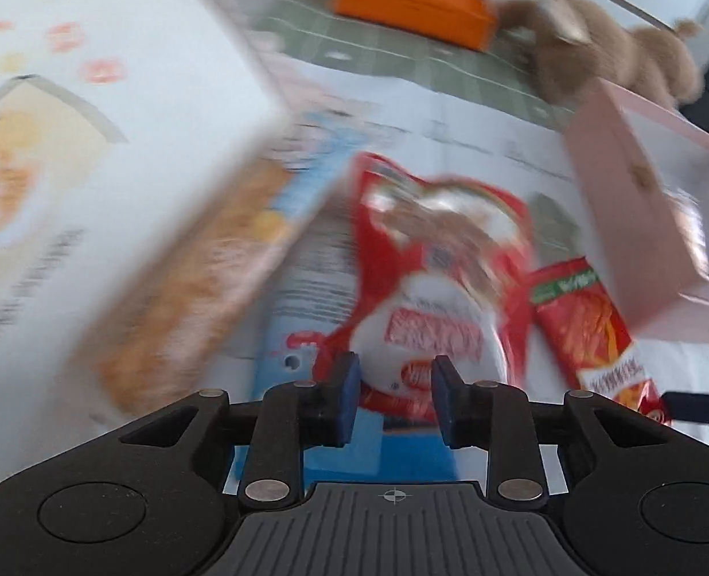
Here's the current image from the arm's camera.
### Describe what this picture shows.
A black gripper is held over a surface with a wide red packet, a smaller red packet, a blue item, a brown and blue package, a large white illustrated package, a pink box and a tan plush toy.

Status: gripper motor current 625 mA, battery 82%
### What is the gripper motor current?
625 mA

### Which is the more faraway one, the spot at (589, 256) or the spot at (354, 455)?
the spot at (589, 256)

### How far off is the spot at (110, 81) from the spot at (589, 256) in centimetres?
Close to 28.8 cm.

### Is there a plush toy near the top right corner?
Yes, a tan plush toy is partly in view there.

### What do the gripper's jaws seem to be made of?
Black plastic

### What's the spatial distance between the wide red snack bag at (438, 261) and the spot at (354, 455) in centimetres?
Looks like 8.3 cm.

